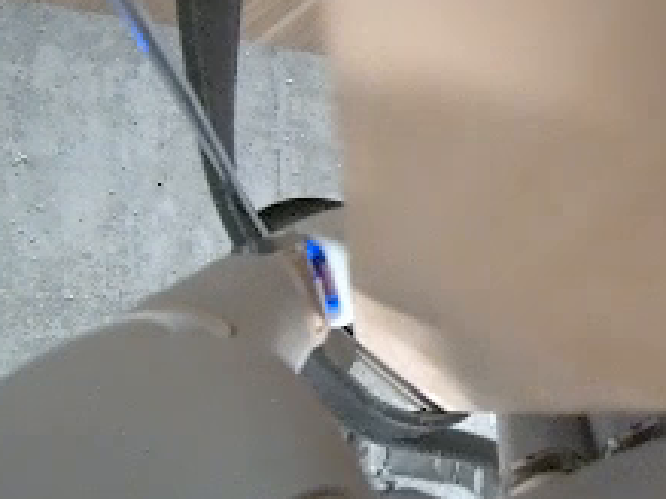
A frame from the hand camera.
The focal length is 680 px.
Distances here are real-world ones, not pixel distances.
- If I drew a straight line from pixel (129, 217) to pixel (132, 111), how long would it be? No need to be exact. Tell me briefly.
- 99 millimeters or so.
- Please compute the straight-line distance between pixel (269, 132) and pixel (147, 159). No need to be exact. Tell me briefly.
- ~127 millimeters
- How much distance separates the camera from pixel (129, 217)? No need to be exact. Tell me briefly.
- Close to 784 millimeters.
